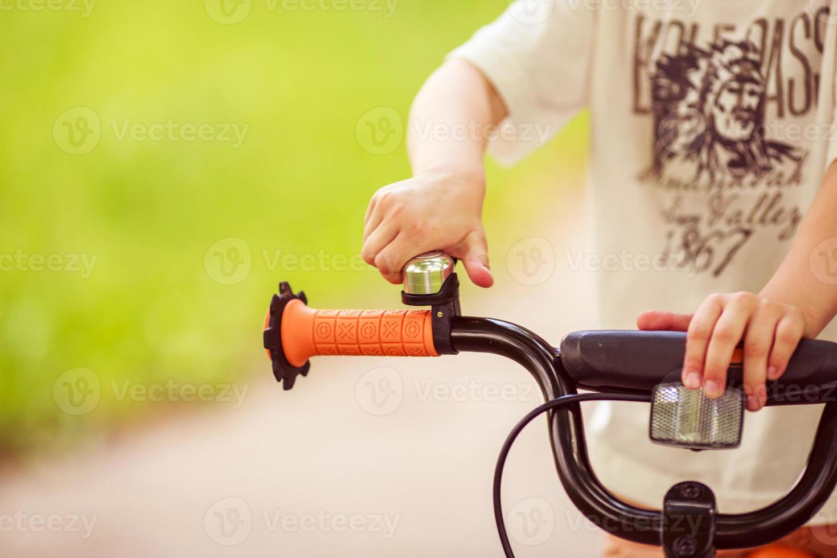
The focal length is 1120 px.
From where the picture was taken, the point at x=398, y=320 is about 73.1 centimeters away.
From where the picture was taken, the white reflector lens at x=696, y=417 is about 63.2 centimeters away.
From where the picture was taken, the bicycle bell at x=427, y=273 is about 71.2 centimeters away.
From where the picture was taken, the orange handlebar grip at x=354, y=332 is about 73.9 centimeters away.
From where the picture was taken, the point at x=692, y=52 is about 99.7 centimeters away.
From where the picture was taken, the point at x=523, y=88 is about 99.6 centimeters away.
